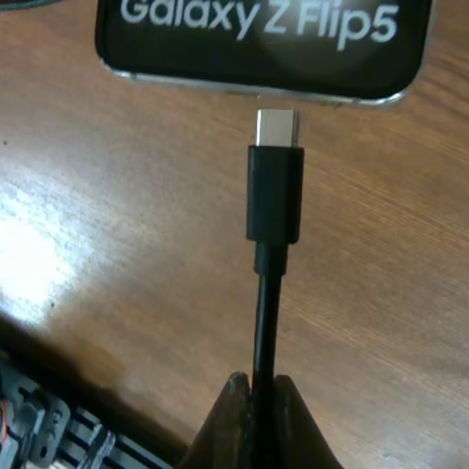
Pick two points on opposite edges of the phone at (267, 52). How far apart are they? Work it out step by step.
Actual size ~ 6.9 cm
Opposite edges: (98, 52), (423, 52)
Size in the image = 423 - 98 = 325 px
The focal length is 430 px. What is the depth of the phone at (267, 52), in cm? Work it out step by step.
Depth = focal length * actual size / size in the image = 430 * 6.9 / 325 = 9.1 cm
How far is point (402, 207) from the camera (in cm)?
29.7
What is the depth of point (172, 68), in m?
0.092
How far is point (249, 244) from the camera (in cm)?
32.8
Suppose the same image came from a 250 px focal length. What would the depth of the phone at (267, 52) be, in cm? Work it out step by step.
Depth = focal length * actual size / size in the image = 250 * 6.9 / 325 = 5.3 cm
